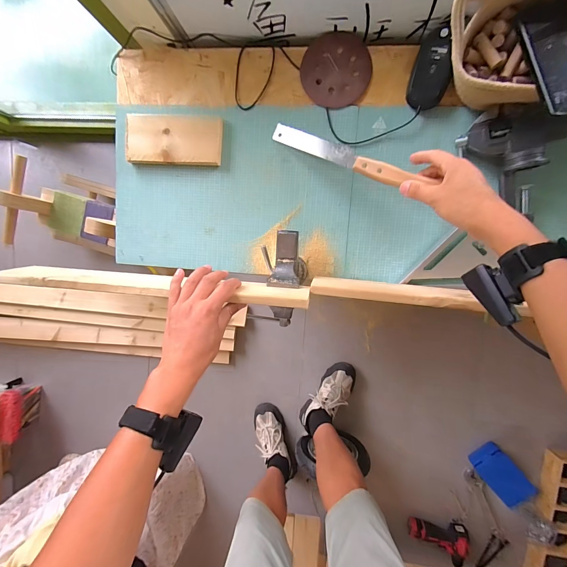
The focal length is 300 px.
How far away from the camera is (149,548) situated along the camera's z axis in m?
0.985

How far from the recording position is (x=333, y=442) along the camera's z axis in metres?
0.856

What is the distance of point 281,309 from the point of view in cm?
48.5

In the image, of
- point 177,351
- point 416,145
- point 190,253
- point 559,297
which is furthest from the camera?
point 190,253

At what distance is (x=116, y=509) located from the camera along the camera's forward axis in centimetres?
28.7

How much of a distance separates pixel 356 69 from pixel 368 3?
82 mm

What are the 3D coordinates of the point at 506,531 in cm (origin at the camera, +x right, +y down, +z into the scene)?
(81.1, 90.0, 108.2)

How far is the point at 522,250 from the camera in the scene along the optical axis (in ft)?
0.940

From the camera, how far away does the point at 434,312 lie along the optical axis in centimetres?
101.4

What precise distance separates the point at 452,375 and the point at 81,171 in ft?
5.046

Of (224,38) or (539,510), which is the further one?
(539,510)

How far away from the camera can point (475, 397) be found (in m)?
1.057

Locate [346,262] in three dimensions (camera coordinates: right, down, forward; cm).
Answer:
(11.5, -3.8, 54.9)

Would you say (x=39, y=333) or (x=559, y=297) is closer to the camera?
(x=559, y=297)

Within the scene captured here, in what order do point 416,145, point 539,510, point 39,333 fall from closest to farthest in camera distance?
point 416,145, point 539,510, point 39,333

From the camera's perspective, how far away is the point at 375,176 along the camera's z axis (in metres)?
0.462

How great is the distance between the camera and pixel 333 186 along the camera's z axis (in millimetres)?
538

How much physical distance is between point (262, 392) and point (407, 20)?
1108mm

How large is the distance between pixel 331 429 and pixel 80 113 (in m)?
1.420

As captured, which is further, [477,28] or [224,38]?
[224,38]

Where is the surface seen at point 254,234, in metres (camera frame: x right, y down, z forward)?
(-0.054, -0.092, 0.569)

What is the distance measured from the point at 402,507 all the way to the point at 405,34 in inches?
54.68

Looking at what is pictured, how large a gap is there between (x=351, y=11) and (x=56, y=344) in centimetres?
145.3
